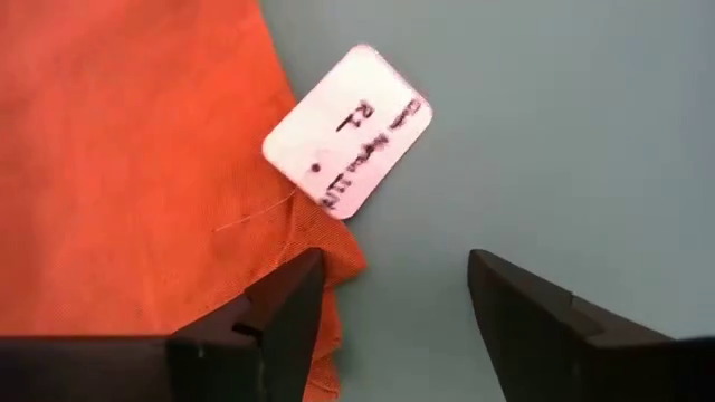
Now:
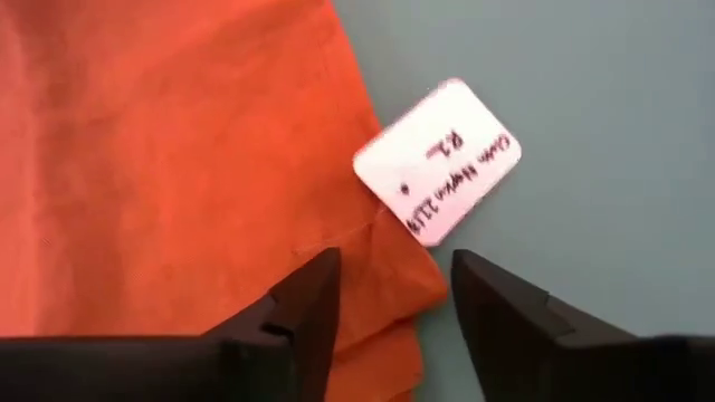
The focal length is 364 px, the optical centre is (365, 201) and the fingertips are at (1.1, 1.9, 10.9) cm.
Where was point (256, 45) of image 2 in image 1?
[171, 20]
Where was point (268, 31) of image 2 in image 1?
[182, 5]
